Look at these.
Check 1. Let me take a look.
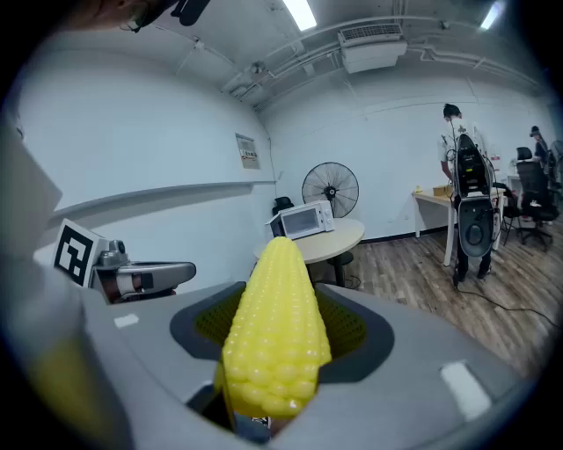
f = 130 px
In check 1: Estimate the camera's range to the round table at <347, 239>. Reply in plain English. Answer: That's 2.7 feet.
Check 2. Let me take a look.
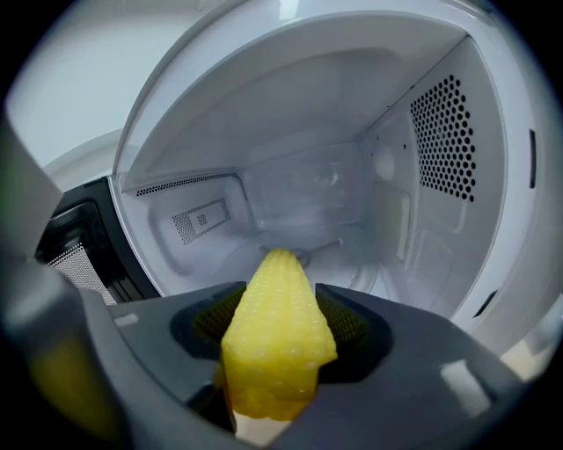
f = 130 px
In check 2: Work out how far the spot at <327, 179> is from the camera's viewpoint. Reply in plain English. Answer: The spot at <327, 179> sits about 0.9 feet away.
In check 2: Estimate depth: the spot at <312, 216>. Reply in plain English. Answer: Depth: 1.1 feet.
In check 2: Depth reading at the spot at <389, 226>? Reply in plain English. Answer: Roughly 0.4 feet.
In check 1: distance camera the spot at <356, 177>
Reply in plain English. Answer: Depth: 6.3 feet.
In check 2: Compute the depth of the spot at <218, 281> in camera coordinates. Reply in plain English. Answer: I'd estimate 0.6 feet.
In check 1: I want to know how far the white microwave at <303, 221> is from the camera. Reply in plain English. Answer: 3.8 feet, roughly.
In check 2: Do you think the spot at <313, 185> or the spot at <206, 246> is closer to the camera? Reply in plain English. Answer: The closer one is the spot at <206, 246>.
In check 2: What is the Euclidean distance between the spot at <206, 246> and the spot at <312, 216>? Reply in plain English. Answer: Roughly 0.8 feet.
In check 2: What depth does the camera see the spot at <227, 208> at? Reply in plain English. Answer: Maybe 1.0 feet.
